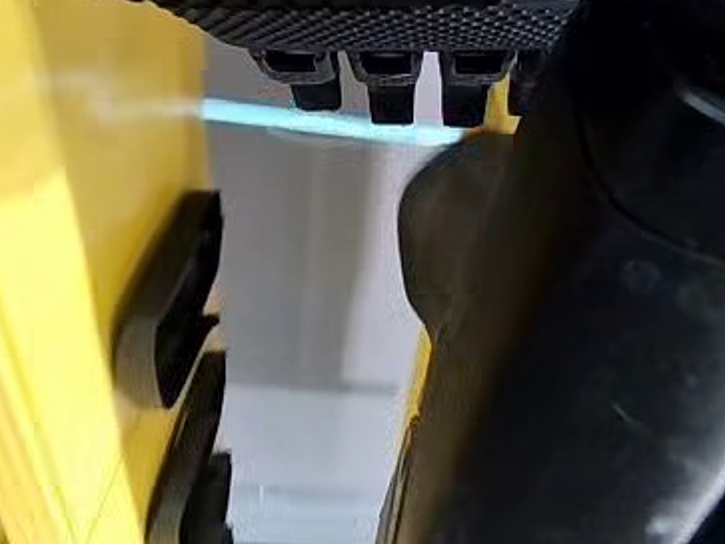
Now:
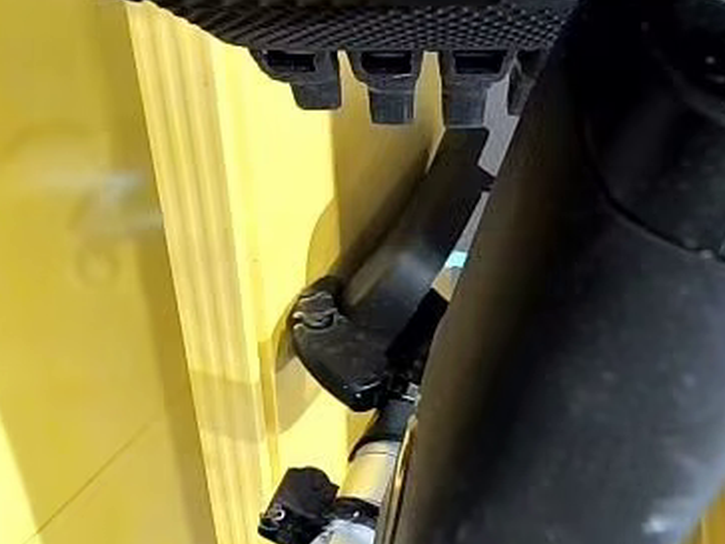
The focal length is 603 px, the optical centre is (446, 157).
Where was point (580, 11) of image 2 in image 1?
on the gripper
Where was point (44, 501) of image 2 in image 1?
out of view
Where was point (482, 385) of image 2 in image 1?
on the gripper
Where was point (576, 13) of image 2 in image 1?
on the gripper
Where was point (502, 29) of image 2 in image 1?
on the gripper
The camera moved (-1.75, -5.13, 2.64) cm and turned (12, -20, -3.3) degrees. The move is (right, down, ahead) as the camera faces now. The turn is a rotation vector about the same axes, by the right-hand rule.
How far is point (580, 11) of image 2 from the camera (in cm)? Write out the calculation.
Same point in image 1: it moves with the camera, so can't triangulate
Depth by eye ≈ 6.1 cm
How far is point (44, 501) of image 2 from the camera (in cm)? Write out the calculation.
Same point in image 1: out of view, so can't triangulate
Depth by eye ≈ 62.0 cm
